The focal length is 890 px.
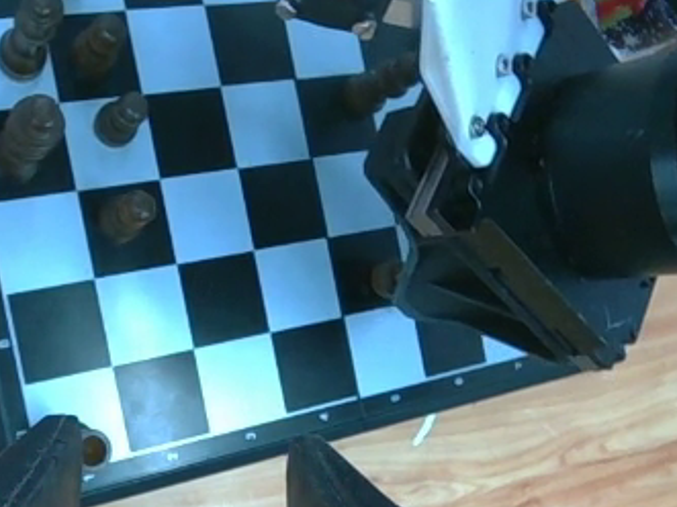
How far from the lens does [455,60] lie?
216mm

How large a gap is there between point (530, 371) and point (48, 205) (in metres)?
0.22

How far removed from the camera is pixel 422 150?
240mm

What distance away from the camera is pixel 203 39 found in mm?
337

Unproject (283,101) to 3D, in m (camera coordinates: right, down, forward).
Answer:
(-0.023, -0.059, 0.350)

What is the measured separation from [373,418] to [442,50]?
17.9 cm

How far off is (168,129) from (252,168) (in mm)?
36

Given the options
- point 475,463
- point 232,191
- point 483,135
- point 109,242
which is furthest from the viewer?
point 475,463

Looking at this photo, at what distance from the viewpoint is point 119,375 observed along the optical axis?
0.30 meters

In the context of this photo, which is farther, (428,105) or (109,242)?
(109,242)

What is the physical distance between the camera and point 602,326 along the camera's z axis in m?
0.26

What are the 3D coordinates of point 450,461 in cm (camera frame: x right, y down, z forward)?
(4.7, 9.0, 38.7)

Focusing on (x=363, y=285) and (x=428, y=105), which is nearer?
(x=428, y=105)

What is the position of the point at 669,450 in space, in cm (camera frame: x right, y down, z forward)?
(15.8, 9.7, 45.1)

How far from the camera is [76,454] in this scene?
13.7 cm

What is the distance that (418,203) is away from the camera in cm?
23.0

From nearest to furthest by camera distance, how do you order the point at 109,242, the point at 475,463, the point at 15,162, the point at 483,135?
the point at 483,135 < the point at 15,162 < the point at 109,242 < the point at 475,463

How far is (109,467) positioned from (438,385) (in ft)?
0.47

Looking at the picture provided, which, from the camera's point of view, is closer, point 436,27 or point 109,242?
point 436,27

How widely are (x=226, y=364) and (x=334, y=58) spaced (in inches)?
5.17

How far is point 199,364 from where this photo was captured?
0.32 m

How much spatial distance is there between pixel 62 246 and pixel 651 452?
0.988 ft

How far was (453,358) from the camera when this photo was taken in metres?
0.38
